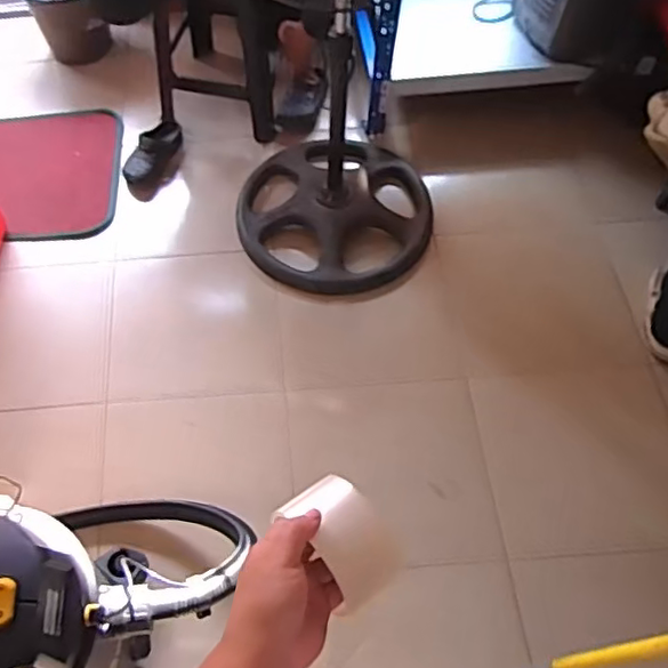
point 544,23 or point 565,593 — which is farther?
point 544,23

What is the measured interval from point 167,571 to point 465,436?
2.232 ft

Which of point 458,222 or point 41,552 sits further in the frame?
point 458,222

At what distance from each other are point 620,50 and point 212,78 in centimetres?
109.3

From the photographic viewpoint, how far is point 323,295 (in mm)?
1603

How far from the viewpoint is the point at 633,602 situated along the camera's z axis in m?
1.29

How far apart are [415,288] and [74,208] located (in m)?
0.91

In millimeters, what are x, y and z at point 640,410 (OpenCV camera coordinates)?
(616, 165, 1461)

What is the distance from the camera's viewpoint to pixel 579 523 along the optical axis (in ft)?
4.45

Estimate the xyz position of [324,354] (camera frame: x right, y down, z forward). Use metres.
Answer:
(-0.030, 0.053, 1.540)

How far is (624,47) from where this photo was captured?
1.71m

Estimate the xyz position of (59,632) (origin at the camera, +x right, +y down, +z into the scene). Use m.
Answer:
(-0.346, 0.376, 0.786)

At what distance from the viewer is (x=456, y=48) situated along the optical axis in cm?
187.4

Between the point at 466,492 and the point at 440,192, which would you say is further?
the point at 440,192

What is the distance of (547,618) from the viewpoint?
1.25 meters

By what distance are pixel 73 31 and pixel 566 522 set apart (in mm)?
1819

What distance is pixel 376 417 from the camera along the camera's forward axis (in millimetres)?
1496

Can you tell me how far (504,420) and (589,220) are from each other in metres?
0.59

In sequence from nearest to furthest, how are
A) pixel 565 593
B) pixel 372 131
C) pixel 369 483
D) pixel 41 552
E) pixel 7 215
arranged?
pixel 41 552 < pixel 565 593 < pixel 369 483 < pixel 7 215 < pixel 372 131

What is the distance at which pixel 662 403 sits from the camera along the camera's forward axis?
1471mm

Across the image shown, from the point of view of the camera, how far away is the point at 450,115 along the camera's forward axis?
1.89 meters

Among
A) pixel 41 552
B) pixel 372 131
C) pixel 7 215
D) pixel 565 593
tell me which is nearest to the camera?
pixel 41 552

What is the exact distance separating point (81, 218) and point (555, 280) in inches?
46.71
